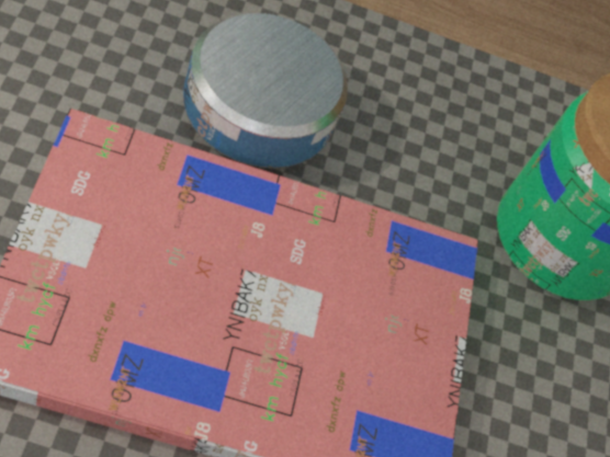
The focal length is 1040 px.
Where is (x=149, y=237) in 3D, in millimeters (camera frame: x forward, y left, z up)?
(500, 74, -4)

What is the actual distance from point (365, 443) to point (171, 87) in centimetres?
22.4

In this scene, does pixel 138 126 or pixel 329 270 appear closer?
pixel 329 270

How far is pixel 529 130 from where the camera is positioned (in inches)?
24.50

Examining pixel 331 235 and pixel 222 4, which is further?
pixel 222 4

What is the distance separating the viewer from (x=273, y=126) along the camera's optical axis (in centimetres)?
52.8

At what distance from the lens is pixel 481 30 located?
1.748 meters

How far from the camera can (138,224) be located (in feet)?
1.649

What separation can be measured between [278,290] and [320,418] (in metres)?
0.067

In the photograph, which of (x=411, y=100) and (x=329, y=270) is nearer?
(x=329, y=270)

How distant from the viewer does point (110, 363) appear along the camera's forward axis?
0.460 metres

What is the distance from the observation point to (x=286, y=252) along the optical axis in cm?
51.6

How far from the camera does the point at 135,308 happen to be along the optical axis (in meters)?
0.478

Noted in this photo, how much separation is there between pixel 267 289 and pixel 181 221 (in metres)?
0.054

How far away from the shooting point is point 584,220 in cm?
50.6

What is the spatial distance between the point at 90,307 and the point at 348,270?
0.422ft

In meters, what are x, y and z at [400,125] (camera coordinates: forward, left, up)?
(0.598, -0.055, 0.059)
